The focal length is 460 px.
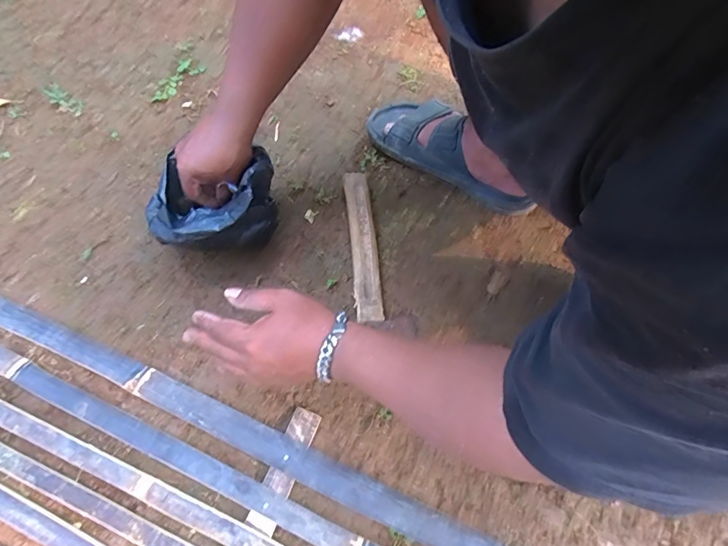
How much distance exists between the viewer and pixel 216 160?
1.752 feet

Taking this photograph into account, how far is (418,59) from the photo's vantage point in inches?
32.93

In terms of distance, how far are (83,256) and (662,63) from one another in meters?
0.695

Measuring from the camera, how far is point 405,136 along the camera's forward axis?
69.4cm

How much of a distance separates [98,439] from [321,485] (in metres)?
0.274

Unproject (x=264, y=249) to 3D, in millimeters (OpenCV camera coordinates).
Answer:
(-142, -33, 656)

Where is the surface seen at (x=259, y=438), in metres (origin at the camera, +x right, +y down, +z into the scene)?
(-0.121, 0.192, 0.530)

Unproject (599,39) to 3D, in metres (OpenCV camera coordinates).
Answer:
(0.103, -0.102, 0.200)

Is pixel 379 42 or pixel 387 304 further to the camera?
pixel 379 42

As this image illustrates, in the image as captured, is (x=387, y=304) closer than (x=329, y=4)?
No

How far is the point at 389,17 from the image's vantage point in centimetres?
89.2

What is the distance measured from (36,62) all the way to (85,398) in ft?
2.098

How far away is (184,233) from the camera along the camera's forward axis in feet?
1.752

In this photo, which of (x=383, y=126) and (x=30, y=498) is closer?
(x=30, y=498)

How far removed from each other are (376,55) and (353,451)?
26.96 inches

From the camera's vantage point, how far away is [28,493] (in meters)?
0.520

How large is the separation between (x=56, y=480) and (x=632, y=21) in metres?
0.647

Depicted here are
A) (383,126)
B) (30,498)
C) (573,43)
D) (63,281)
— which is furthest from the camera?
(383,126)

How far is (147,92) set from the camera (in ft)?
2.616

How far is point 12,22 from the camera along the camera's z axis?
860 mm

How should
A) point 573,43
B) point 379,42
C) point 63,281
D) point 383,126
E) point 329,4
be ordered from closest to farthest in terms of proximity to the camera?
point 573,43
point 329,4
point 63,281
point 383,126
point 379,42

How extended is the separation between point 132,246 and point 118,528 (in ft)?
1.172

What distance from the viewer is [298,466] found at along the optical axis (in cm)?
51.3
